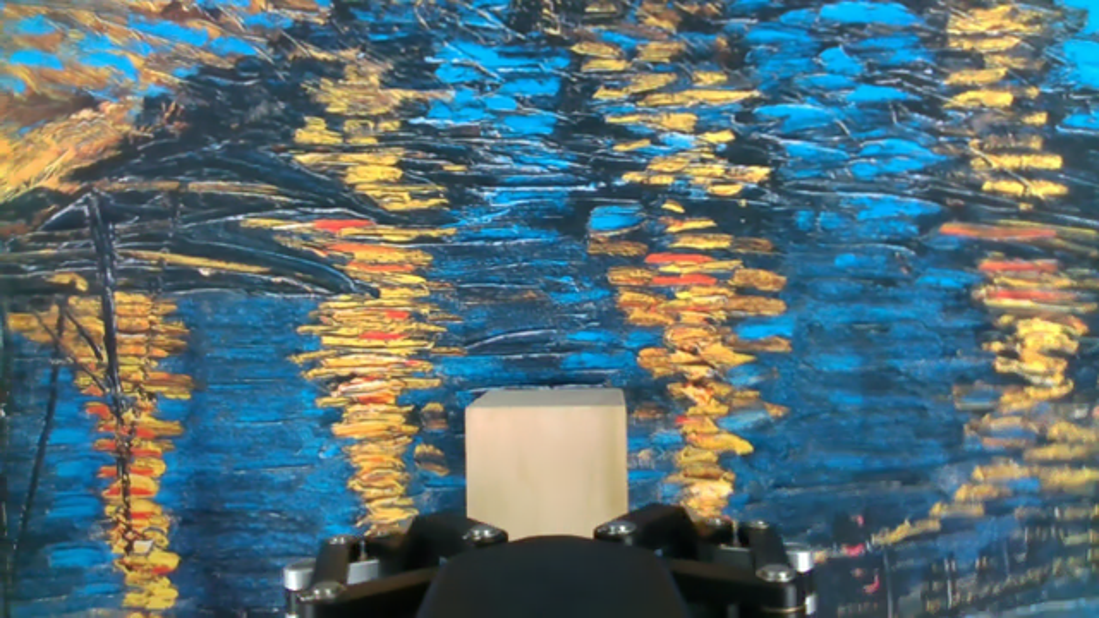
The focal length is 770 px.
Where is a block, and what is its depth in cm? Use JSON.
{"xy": [546, 486], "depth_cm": 27.9}
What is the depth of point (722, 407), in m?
0.333
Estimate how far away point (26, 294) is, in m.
0.348
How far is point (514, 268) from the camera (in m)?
0.337
